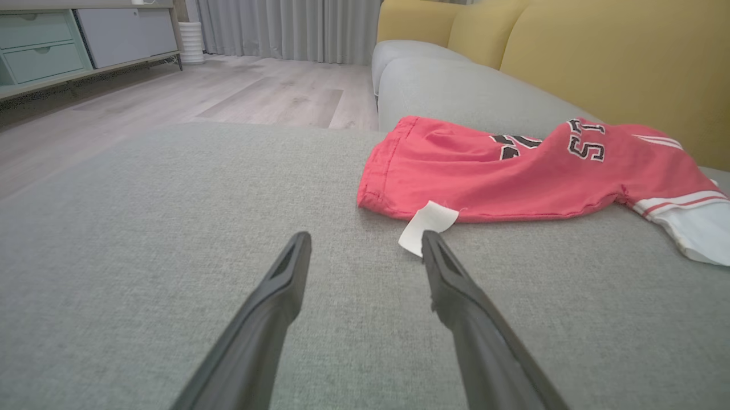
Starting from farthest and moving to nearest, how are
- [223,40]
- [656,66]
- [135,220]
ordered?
[223,40]
[656,66]
[135,220]

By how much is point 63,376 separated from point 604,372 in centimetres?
27.6

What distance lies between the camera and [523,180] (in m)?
0.253

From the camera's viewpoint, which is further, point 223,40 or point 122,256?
point 223,40

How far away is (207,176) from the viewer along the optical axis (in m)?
0.266

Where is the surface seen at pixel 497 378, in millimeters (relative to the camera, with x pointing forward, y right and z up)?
(57, 27, -34)

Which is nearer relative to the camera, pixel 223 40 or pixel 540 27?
pixel 540 27

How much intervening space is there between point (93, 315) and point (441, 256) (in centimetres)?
19.3

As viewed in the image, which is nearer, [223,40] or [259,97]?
[259,97]

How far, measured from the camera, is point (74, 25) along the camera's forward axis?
4.633 feet

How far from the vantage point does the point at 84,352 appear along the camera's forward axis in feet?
0.446

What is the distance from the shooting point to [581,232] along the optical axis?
0.737ft

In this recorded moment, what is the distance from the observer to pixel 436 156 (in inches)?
12.35

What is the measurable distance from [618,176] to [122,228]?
1.549 feet

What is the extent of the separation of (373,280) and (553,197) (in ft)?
0.614

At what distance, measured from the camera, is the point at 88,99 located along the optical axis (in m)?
1.583

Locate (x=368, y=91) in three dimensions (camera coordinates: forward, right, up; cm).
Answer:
(221.9, 2.9, 100.4)

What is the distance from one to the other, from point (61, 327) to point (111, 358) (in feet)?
0.133

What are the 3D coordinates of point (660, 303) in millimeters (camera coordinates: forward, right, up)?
(175, 196, -57)

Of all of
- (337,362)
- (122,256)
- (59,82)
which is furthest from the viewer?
(59,82)

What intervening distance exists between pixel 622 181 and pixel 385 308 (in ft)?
1.003

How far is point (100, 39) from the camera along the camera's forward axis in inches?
61.97

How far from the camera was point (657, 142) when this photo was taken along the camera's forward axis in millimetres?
324
